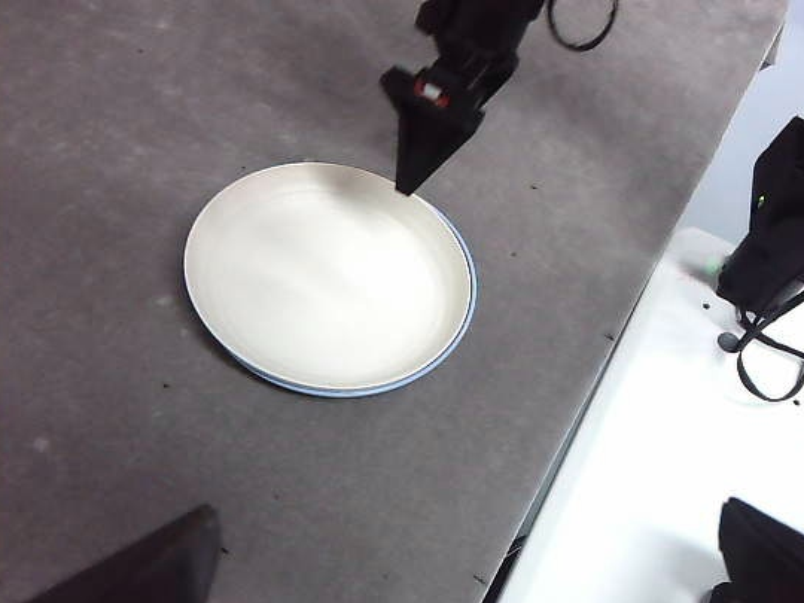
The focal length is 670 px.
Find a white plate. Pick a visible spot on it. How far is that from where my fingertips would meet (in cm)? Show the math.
Where the fingertips would meet: at (478, 520), depth ≈ 12.3 cm
White plate: at (331, 279), depth ≈ 51.9 cm
Forward = object depth - fingertip depth = 51.9 - 12.3 = 39.6 cm
Right of the fingertips ≈ -11.0 cm
Down from the fingertips ≈ -9.0 cm
Distance = √(forward² + right² + down²) = √(39.6² + (-11.0)² + (-9.0)²) = 42.1 cm
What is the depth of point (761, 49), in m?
0.786
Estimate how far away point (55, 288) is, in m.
0.483
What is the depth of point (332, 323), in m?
0.499
